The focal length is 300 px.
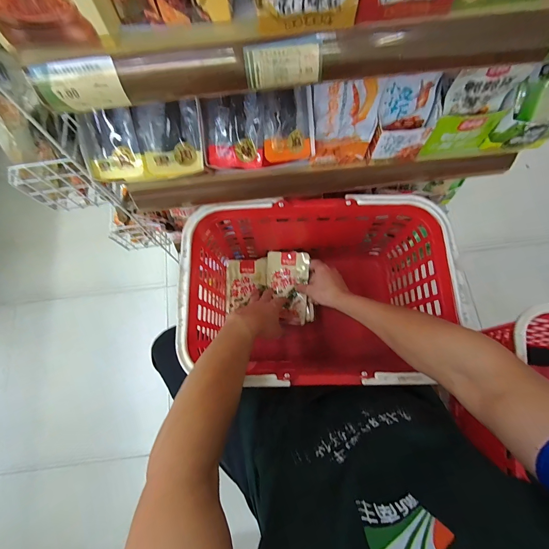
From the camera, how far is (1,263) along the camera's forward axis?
122.8 centimetres

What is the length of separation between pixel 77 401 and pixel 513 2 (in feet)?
5.093

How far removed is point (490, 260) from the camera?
55.20 inches

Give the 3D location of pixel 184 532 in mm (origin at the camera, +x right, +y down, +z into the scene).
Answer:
(-68, 196, 230)

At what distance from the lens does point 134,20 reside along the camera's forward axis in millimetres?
263

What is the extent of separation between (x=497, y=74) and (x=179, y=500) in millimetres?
537

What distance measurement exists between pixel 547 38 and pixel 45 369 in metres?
1.630

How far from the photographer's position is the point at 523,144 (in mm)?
445

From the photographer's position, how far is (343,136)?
0.405 metres

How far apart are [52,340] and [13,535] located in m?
0.661

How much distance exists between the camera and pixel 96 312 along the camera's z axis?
1.281 metres

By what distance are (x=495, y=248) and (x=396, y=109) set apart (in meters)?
1.395

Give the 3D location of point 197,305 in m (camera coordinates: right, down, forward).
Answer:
(-0.129, 0.053, 0.512)

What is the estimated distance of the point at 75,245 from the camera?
1252mm

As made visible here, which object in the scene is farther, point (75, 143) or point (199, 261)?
point (199, 261)

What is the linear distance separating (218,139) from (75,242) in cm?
114.6

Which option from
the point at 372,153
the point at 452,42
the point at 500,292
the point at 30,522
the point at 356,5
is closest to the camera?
the point at 356,5

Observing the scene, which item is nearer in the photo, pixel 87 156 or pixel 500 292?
pixel 87 156

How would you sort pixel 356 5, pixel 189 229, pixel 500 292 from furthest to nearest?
pixel 500 292 > pixel 189 229 > pixel 356 5

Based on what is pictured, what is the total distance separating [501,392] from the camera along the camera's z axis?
1.005 feet

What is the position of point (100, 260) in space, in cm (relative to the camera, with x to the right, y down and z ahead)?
(-72.8, -5.7, 127.1)

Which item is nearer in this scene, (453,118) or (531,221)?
(453,118)

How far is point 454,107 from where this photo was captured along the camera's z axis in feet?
1.287
